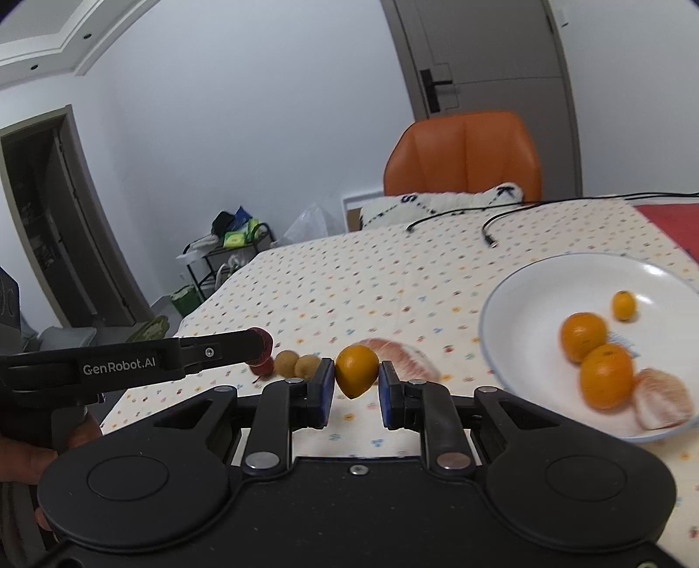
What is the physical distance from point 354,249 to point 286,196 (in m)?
1.47

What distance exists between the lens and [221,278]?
1816mm

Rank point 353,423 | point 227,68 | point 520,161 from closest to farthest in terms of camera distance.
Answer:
point 353,423 → point 520,161 → point 227,68

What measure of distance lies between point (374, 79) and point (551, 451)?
68.30 inches

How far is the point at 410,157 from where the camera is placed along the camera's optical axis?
896 mm

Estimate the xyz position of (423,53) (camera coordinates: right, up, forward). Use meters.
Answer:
(0.311, 1.153, 1.272)

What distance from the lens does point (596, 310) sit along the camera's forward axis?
22.9cm

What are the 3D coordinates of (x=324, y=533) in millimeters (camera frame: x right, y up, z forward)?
(-5, -37, 39)

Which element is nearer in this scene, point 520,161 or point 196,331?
point 196,331

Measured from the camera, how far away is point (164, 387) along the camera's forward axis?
314 millimetres

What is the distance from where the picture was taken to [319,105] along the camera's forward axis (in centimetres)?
152.1

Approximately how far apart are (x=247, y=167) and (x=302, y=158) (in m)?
0.36

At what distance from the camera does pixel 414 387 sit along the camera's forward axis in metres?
0.10

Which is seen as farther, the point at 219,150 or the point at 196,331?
the point at 219,150

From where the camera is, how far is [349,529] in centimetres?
4.0

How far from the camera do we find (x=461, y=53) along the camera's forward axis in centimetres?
123.2

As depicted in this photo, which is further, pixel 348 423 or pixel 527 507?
pixel 348 423

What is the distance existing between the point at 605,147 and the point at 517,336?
1421mm

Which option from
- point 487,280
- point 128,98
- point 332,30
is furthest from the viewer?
point 128,98

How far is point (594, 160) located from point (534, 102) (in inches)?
16.43

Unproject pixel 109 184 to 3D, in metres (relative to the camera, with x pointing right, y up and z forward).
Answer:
(-2.031, 0.857, 1.979)

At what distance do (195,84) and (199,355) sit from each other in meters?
2.12

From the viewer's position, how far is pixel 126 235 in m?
2.17
